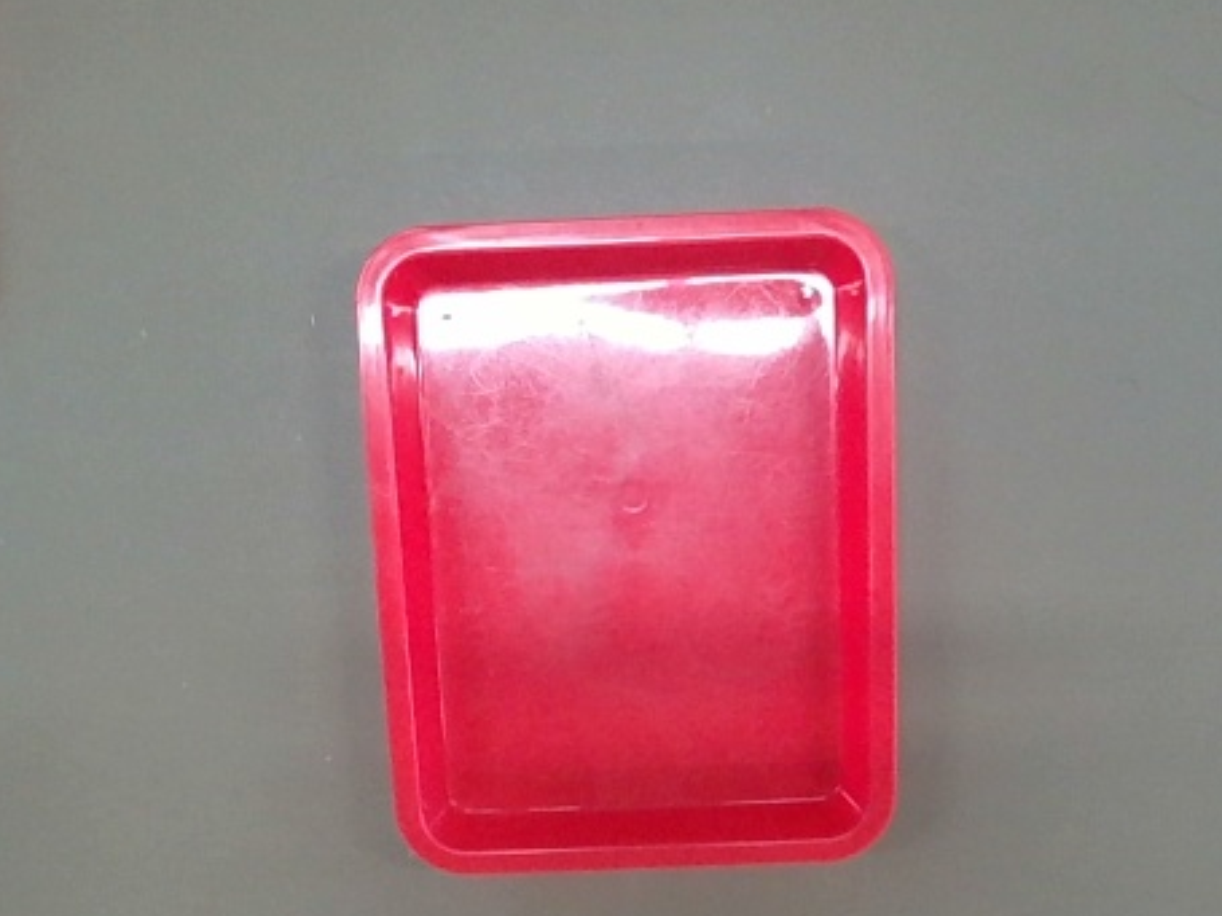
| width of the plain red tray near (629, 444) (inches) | 10.4 |
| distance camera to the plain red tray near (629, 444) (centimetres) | 54.9 |
